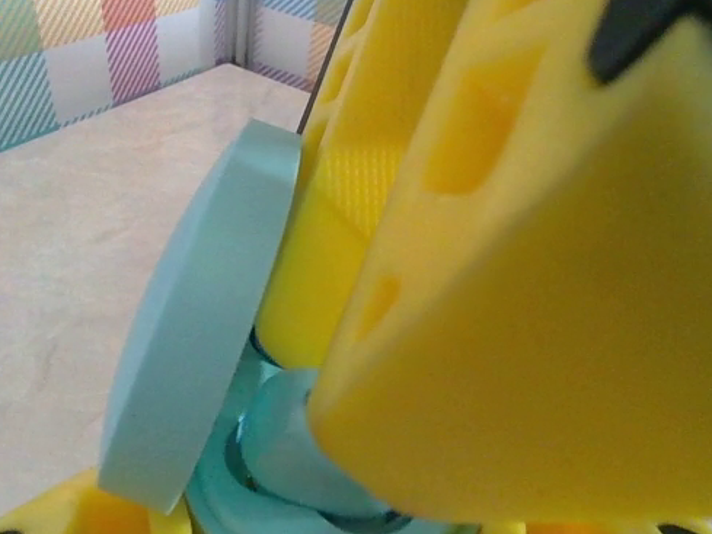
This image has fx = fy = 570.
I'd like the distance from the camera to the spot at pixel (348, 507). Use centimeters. Approximately 6.2cm.
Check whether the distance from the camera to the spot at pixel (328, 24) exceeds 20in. Yes.
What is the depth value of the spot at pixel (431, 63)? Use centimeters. Approximately 7.2cm.
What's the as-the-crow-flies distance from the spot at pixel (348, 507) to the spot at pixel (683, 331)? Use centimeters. Approximately 4.4cm.
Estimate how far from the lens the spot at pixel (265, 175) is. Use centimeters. Approximately 6.1cm.
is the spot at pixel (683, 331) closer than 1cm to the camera No.
